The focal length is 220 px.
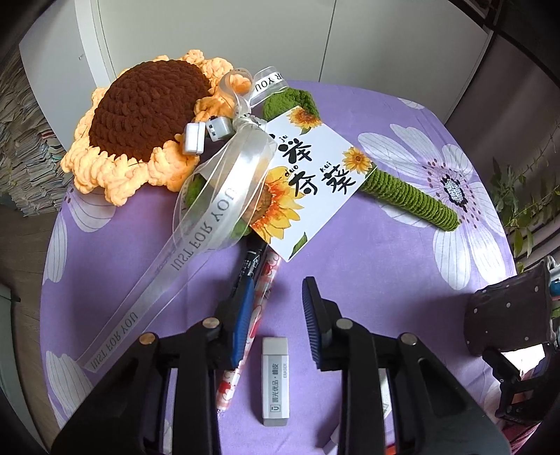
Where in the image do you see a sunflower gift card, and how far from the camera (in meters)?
[308,182], 0.145 meters

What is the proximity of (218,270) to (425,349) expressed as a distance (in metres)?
0.13

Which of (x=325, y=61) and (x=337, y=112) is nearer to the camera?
(x=337, y=112)

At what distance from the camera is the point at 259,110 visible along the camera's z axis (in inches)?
6.74

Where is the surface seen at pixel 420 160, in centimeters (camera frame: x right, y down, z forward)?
(17.3, -8.5, 21.5)

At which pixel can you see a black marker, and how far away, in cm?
(253, 266), 13.7 cm

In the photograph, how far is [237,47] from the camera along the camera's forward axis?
0.34 metres

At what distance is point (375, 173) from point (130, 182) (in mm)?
189

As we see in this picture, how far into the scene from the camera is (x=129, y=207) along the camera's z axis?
155mm

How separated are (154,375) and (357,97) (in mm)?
362

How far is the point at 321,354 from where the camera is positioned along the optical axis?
0.223 feet

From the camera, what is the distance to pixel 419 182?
19.6 centimetres

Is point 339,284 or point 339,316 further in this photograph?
point 339,284

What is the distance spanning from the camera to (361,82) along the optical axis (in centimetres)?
45.1

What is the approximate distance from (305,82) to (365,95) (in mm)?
98

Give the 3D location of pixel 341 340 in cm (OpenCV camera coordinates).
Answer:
(2.3, 4.3, 7.2)

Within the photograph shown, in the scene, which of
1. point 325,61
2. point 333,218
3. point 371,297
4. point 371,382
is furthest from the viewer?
point 325,61

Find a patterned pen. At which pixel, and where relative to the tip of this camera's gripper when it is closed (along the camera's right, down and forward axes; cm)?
[263,294], offset (-1.0, 0.6, -0.2)

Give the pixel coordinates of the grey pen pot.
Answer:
[508,315]

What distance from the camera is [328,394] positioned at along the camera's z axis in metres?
0.11

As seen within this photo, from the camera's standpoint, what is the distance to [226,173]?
4.16 inches
